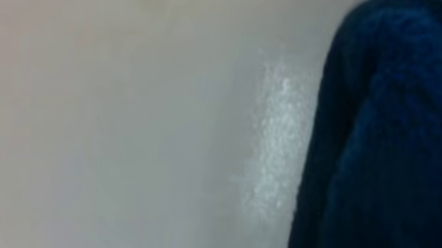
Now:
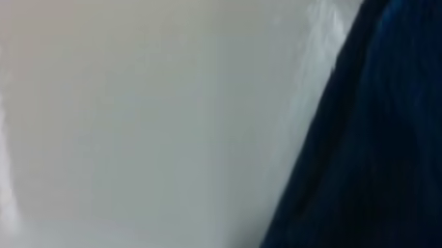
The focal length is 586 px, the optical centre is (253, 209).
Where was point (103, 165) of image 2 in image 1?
[101, 200]
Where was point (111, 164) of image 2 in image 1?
[111, 201]
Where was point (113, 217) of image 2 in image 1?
out of view
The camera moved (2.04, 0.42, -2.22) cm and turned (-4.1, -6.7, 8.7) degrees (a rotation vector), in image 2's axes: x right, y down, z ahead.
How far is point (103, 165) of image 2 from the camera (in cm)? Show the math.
Match in image 1: (101, 200)
Lens distortion: small
Corrected for the turn = (101, 200) rotated by (4.1, 6.7, -8.7) degrees = (169, 176)
Disparity in x = 169 − 103 = 66 px
Pixels from centre = 169 − 253 = -84 px
Depth = (focal length × move right − pixels from centre × move ahead) ÷ disparity = (586 × 2.04 − (-84) × (-2.22)) ÷ 66 = (1195.44 − 186.48) ÷ 66 = 1008.96 ÷ 66 = 15.3 cm
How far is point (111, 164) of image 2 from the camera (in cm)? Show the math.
Match in image 1: (111, 201)
Lens distortion: small
Corrected for the turn = (111, 201) rotated by (4.1, 6.7, -8.7) degrees = (179, 176)
Disparity in x = 179 − 111 = 68 px
Pixels from centre = 179 − 253 = -74 px
Depth = (focal length × move right − pixels from centre × move ahead) ÷ disparity = (586 × 2.04 − (-74) × (-2.22)) ÷ 68 = (1195.44 − 164.28) ÷ 68 = 1031.16 ÷ 68 = 15.2 cm
